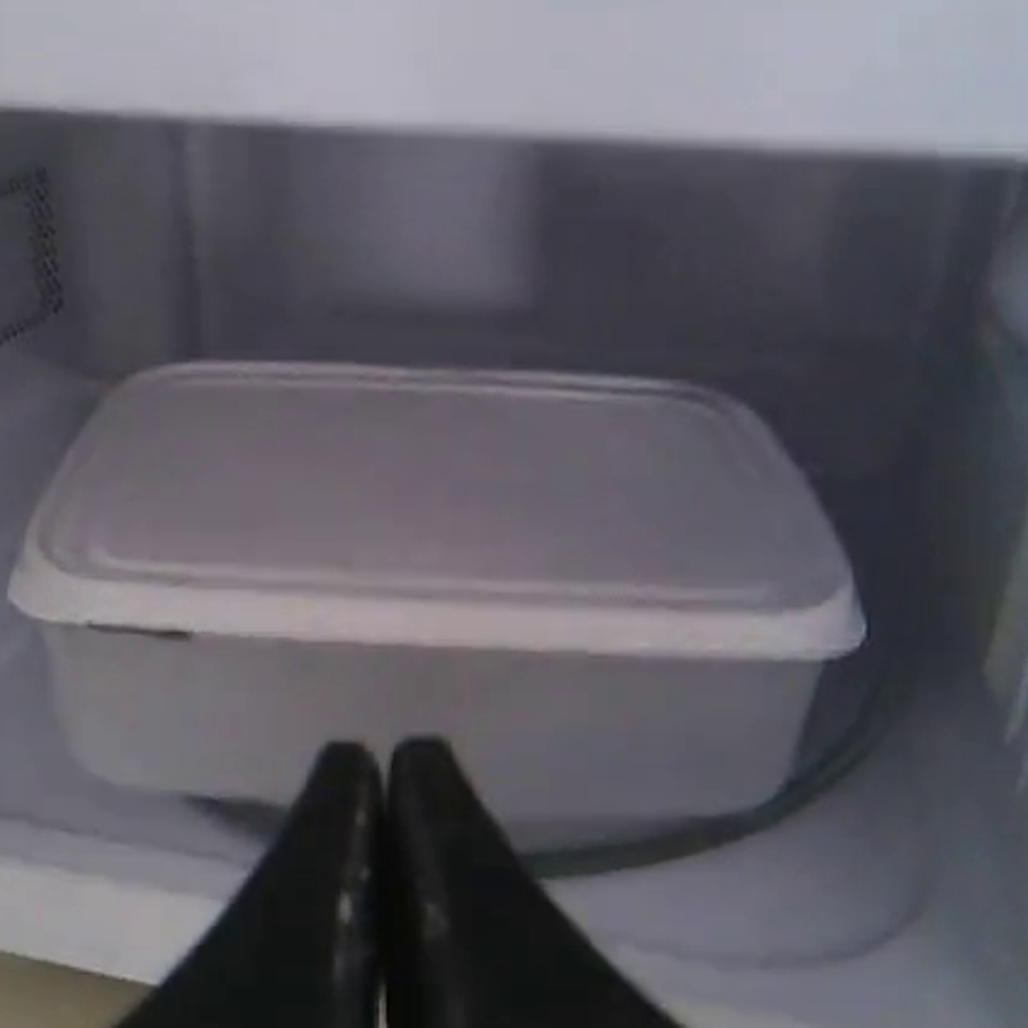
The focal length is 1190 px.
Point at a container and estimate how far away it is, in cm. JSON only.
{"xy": [431, 494], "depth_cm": 29.5}
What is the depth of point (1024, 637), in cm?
26.3
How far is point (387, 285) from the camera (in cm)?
51.7
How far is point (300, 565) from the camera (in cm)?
26.2
